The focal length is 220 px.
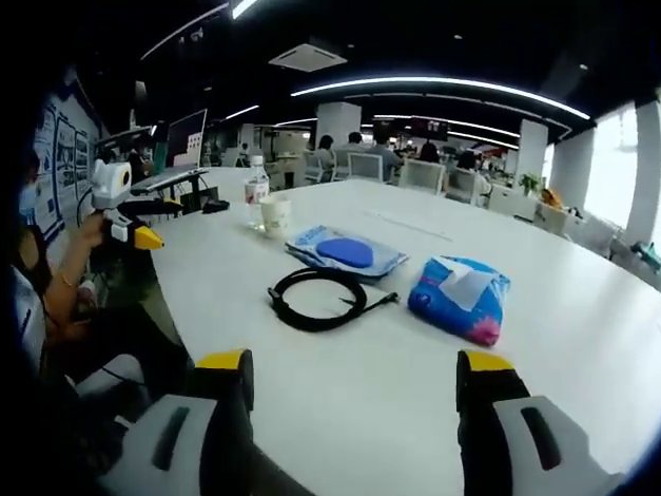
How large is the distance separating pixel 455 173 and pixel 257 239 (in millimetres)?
2939

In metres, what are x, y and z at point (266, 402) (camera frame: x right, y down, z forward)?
(-0.062, 0.140, 0.162)

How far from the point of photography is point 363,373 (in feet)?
0.646

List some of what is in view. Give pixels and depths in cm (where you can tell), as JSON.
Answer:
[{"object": "cable", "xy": [317, 298]}, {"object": "tissue pack", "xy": [460, 298], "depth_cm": 22.7}, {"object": "bottle", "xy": [256, 192], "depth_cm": 49.8}]

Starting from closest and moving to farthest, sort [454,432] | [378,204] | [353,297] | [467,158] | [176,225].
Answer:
[454,432]
[353,297]
[176,225]
[378,204]
[467,158]

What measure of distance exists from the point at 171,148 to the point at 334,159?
2.824 m

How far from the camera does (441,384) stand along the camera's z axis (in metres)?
0.174

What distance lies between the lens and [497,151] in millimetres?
3842

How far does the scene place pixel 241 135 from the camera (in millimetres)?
4820

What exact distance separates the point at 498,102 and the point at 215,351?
560.5cm

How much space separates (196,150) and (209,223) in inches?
15.21

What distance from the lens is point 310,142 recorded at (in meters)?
5.269

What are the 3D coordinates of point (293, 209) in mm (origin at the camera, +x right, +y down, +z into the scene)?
(-119, -123, 700)

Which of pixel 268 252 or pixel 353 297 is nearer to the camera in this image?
pixel 353 297

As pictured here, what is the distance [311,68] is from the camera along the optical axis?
3.135 m

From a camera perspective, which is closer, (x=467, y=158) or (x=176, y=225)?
(x=176, y=225)

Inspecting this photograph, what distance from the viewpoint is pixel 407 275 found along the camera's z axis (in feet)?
1.192

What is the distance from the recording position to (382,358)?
0.702ft
